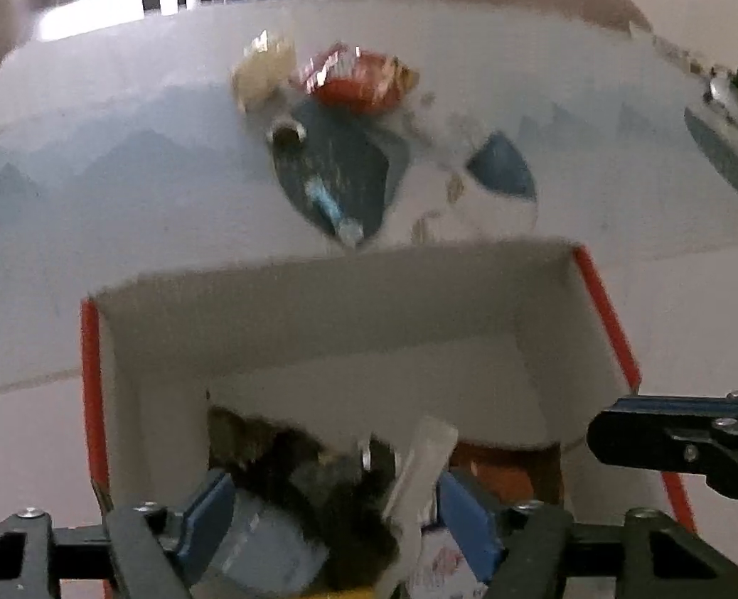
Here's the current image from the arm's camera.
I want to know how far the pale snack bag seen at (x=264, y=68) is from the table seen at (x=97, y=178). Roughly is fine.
0.18 m
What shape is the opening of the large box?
The opening of the box is rectangular.
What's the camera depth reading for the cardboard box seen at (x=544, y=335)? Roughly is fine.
0.35 m
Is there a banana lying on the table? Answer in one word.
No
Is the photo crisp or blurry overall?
The photo is blurry overall, with soft edges and little fine detail.
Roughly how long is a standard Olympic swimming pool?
A standard Olympic swimming pool is 50 metres long.
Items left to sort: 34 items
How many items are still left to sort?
There are 34 items left to sort.
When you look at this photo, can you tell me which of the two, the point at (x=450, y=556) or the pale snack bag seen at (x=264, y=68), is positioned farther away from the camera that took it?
the pale snack bag seen at (x=264, y=68)
